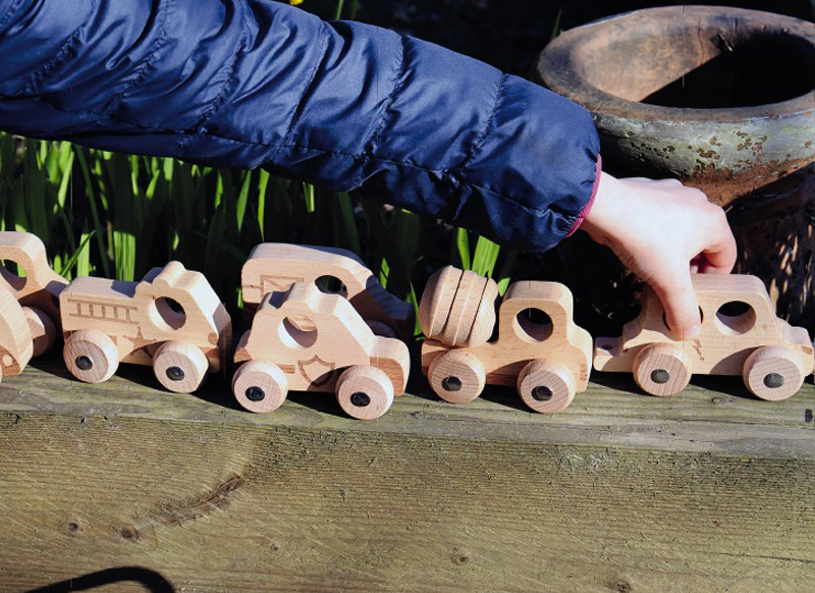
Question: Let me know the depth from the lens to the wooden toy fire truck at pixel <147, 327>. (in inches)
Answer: approximately 39.6 inches

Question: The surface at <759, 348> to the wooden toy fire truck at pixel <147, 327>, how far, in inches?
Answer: approximately 15.7 inches

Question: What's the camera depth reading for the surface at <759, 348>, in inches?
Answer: approximately 39.1 inches

